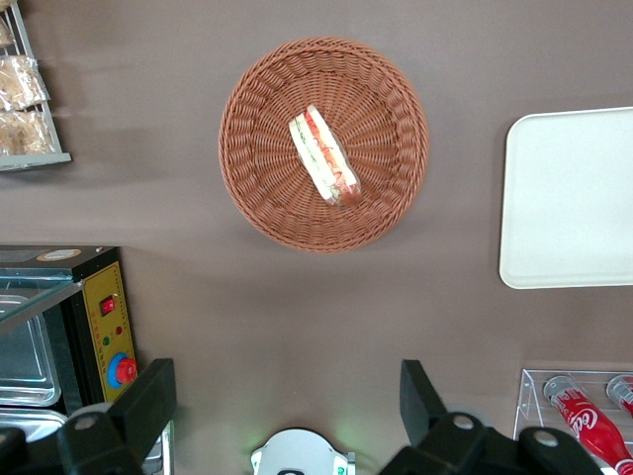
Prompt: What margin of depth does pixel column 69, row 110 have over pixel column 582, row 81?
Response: 8.0 centimetres

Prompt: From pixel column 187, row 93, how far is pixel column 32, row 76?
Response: 22.6 centimetres

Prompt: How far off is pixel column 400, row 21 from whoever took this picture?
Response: 52.6 centimetres

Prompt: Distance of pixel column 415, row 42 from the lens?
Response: 53.1 centimetres

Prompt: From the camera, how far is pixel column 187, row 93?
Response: 58.1 centimetres

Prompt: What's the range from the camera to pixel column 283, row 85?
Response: 55.4 centimetres

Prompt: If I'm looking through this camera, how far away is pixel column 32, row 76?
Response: 56.6 centimetres

